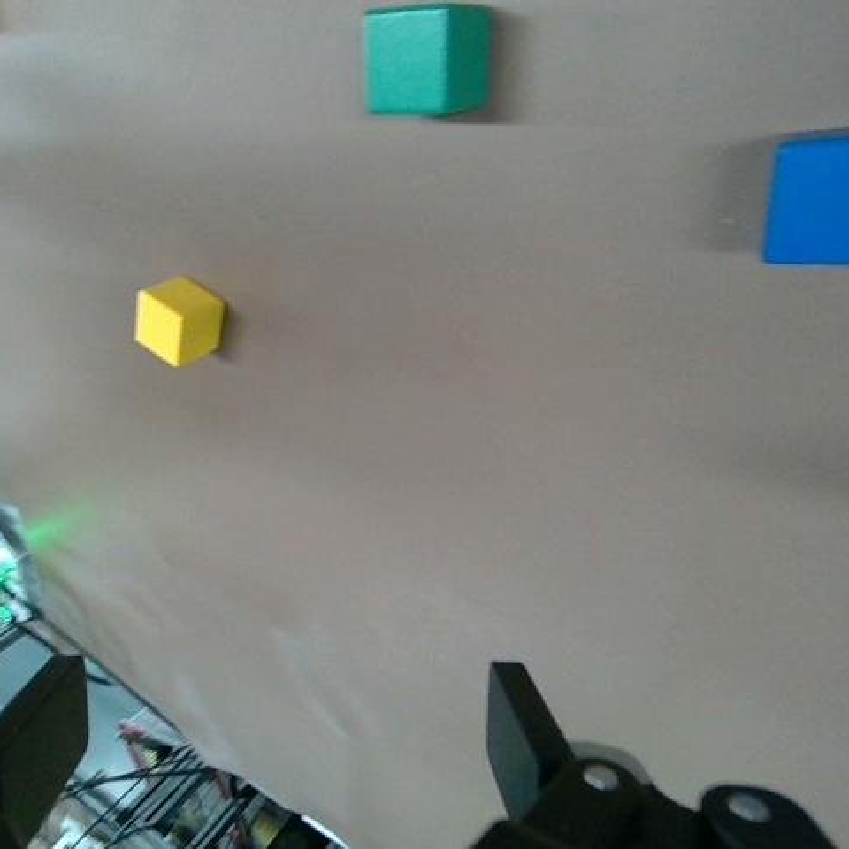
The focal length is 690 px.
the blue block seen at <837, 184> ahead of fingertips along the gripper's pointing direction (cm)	12
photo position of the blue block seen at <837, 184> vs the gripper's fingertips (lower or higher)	higher
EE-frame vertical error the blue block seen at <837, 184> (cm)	up 14
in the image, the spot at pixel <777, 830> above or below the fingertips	below
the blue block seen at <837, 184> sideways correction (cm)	right 21
